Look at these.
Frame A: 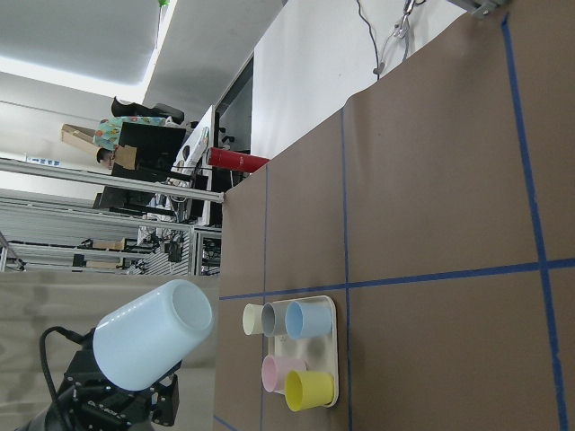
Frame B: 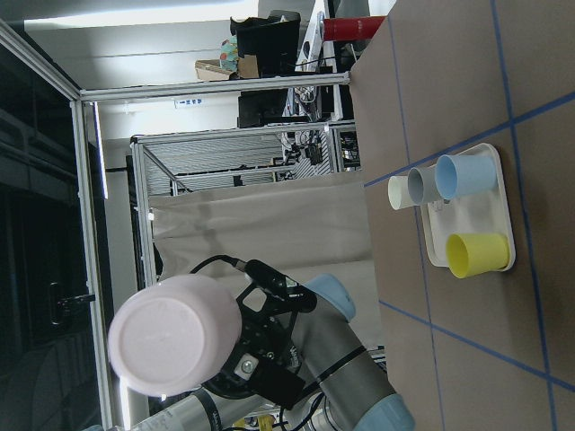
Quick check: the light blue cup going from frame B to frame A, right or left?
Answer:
left
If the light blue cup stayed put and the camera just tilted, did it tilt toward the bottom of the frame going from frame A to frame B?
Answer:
yes
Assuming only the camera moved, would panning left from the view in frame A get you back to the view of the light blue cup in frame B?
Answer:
yes
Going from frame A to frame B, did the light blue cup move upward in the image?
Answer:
yes
